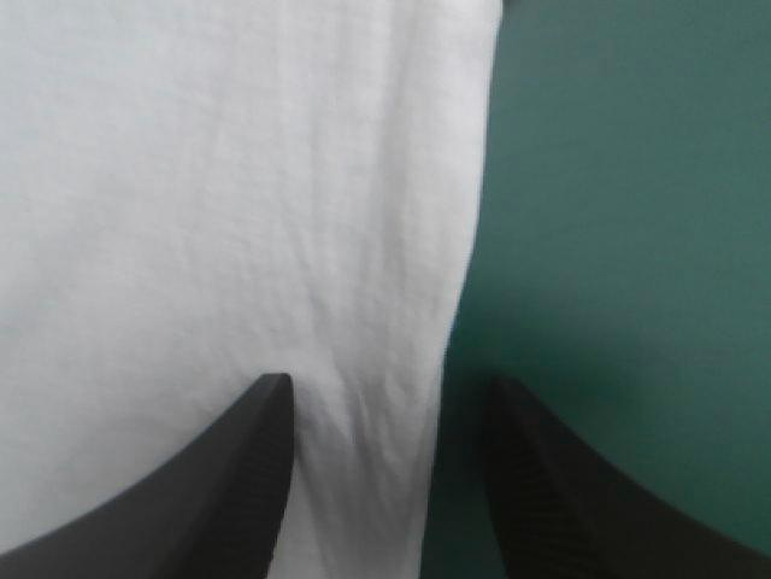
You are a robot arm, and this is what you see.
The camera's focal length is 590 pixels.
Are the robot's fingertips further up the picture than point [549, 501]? Yes.
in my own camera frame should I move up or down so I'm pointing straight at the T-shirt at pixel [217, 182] Up.
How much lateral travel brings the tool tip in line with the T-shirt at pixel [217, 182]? 0.033m left.
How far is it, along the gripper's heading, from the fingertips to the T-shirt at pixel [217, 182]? Roughly 0.007m.
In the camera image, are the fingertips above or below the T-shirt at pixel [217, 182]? Below.
